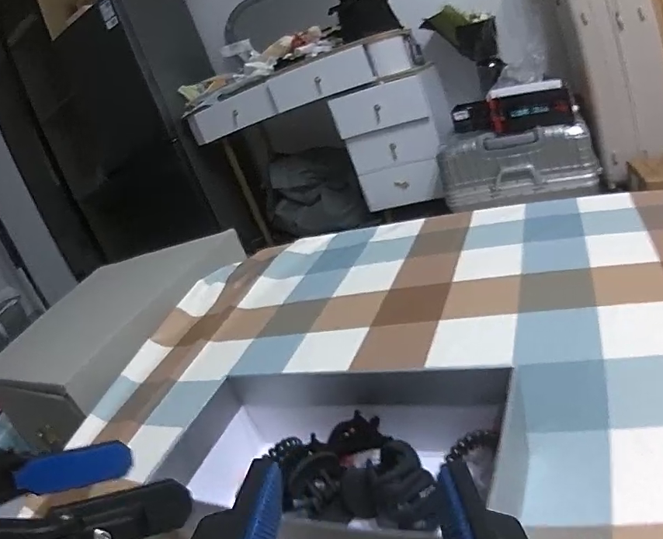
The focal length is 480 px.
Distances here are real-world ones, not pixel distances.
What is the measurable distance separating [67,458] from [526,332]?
0.304 metres

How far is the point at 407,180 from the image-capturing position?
172.5cm

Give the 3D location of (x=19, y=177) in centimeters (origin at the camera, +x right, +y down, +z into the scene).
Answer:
(-191.7, -64.7, 248.0)

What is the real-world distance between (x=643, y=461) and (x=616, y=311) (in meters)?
0.143

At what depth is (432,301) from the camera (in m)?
0.413

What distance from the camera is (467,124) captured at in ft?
4.731

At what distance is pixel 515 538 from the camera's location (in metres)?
0.077

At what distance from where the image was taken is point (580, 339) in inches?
11.71

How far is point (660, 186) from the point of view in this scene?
42.74 inches

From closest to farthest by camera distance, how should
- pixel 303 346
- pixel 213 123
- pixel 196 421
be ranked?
pixel 196 421 → pixel 303 346 → pixel 213 123

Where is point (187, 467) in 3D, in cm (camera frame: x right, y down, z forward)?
(-8.6, 11.2, 25.2)

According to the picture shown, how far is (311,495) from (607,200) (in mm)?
454

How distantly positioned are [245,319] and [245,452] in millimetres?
236

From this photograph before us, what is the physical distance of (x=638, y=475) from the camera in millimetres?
187

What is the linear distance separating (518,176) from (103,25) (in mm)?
1781

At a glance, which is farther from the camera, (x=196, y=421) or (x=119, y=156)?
(x=119, y=156)

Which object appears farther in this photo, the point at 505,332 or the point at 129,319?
the point at 129,319

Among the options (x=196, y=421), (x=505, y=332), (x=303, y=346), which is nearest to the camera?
(x=196, y=421)

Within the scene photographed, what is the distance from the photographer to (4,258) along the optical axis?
9.185 feet

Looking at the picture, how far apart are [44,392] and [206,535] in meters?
0.538

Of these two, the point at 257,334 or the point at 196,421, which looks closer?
the point at 196,421

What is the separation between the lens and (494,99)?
125.5 centimetres

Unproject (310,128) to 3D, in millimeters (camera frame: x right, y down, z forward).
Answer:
(-105, -671, 2205)
